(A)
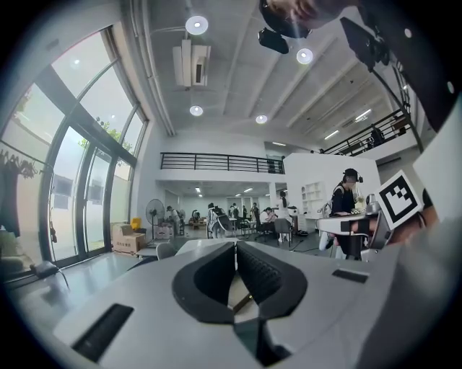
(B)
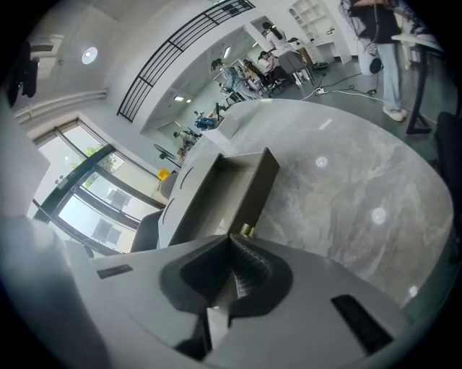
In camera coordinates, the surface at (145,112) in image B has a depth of 9.2 feet.
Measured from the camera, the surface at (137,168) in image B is 8.9 feet away.
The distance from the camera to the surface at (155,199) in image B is 8.4 feet.
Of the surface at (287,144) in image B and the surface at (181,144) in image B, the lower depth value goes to the surface at (287,144) in image B.
